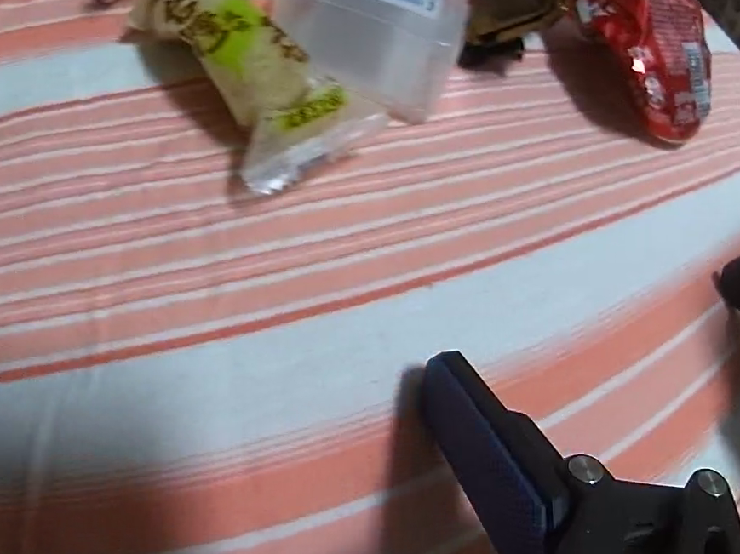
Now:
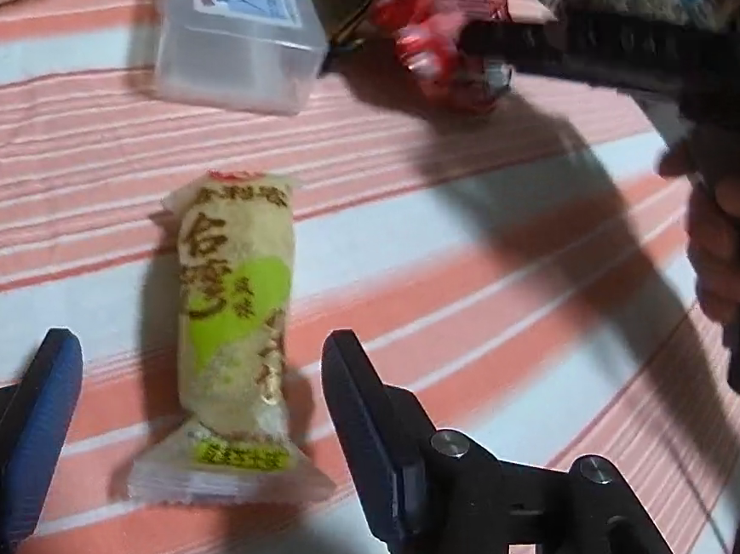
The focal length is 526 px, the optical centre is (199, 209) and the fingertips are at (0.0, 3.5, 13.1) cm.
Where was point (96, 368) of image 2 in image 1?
[267, 449]
